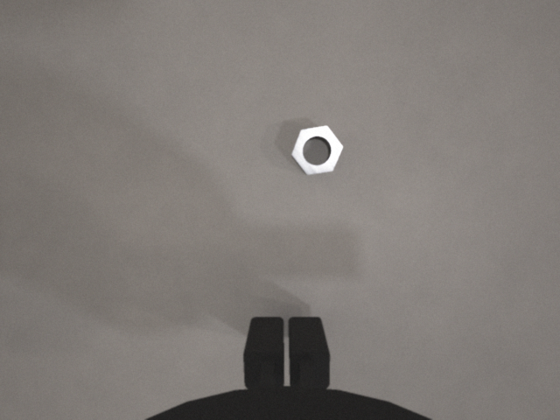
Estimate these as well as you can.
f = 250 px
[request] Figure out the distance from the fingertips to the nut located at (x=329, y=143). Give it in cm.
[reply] 6 centimeters
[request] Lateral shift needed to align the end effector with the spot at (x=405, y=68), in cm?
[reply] right 4 centimeters
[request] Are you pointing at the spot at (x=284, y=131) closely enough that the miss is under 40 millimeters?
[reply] no
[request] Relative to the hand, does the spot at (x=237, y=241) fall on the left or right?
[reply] left
